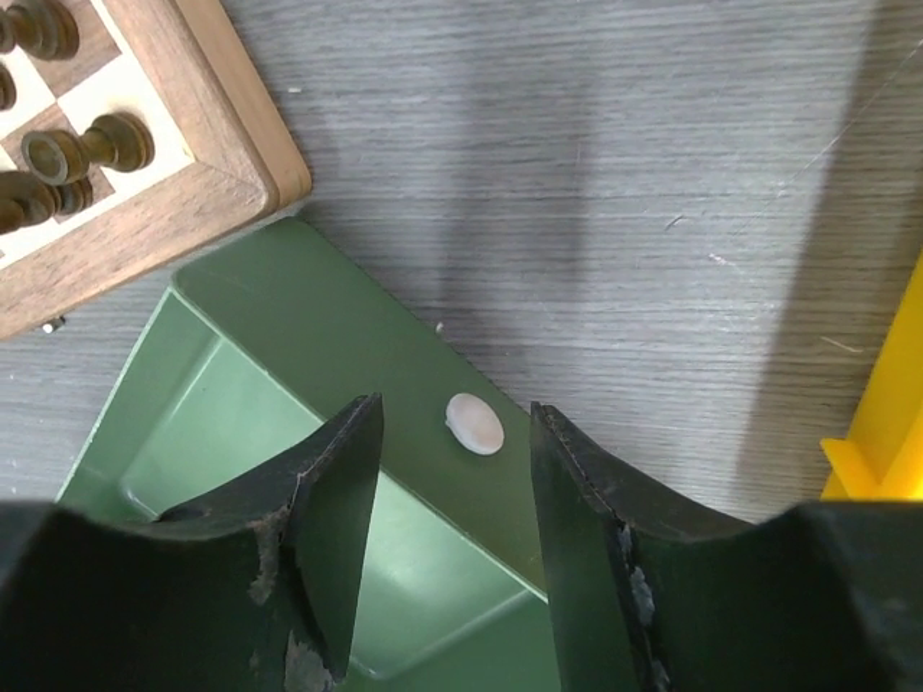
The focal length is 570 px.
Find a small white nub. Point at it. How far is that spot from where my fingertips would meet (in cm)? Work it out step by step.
Where the fingertips would meet: at (453, 413), depth ≈ 14.9 cm
Small white nub: at (472, 421), depth ≈ 18.1 cm
Ahead = object depth − fingertip depth = 18.1 − 14.9 = 3.2 cm
Right of the fingertips ≈ 0.6 cm
Down from the fingertips ≈ 0.6 cm
Straight-line distance = √(ahead² + right² + down²) = √(3.2² + 0.6² + 0.6²) = 3.3 cm
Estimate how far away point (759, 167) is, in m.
0.158
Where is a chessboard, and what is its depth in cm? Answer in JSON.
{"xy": [168, 64], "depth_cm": 15.7}
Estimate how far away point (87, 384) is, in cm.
26.0
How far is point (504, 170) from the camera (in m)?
0.175
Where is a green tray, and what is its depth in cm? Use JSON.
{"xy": [270, 332], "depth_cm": 15.3}
